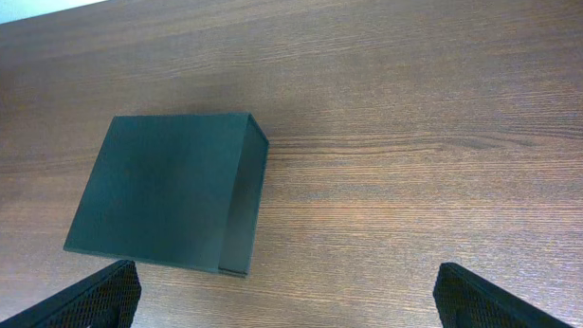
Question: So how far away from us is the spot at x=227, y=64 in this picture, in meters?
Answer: 0.520 meters.

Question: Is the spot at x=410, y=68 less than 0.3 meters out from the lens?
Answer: No.

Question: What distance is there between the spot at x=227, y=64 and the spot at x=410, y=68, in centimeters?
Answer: 29.3 centimeters.

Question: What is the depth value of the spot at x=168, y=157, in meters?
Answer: 0.368 meters.

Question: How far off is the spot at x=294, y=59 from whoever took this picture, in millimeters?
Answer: 490 millimeters.

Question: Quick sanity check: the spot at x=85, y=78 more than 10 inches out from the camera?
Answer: Yes.

